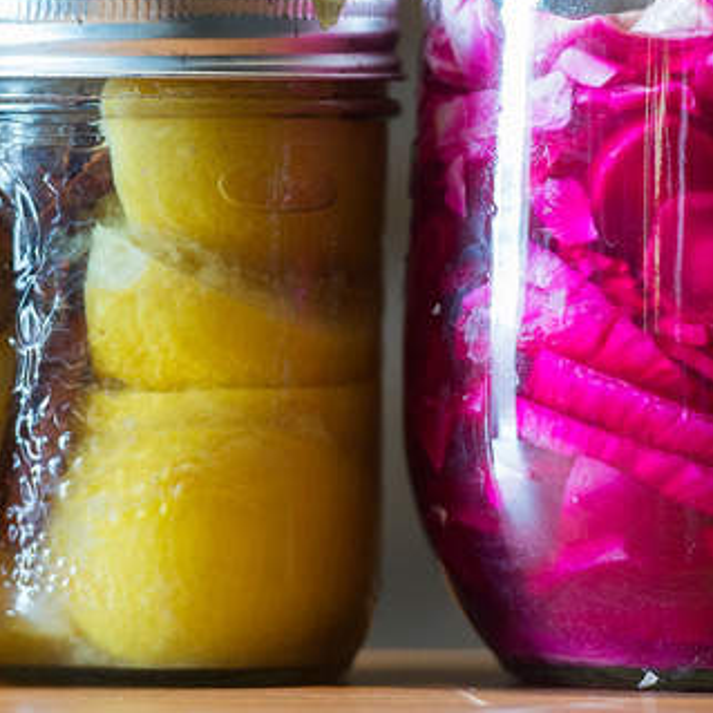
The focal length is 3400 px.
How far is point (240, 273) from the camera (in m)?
0.639
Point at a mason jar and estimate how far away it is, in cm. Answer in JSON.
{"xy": [711, 235], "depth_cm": 61.2}
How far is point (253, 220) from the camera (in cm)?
64.1
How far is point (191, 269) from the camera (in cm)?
63.6
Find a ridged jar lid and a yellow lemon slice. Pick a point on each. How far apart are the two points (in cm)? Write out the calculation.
Ridged jar lid: pixel (164, 32), depth: about 63.9 cm
Yellow lemon slice: pixel (220, 528), depth: about 63.6 cm
Offset across the image: about 9.4 cm
Depth offset = 63.9 - 63.6 = 0.3 cm
Total distance = sqrt(offset across the image^2 + depth offset^2) = sqrt(9.4^2 + 0.3^2) = 9.4 cm
